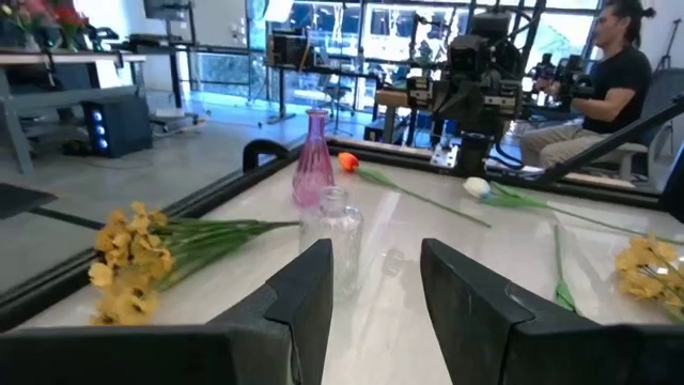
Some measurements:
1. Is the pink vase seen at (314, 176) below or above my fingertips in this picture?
Above.
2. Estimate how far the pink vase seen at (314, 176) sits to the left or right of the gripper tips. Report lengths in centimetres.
Left by 5.8 centimetres.
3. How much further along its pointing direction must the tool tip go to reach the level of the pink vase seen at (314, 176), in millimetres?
416 millimetres.
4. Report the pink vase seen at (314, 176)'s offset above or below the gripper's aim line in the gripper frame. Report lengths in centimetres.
Down by 9.9 centimetres.
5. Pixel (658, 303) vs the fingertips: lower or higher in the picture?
Lower.
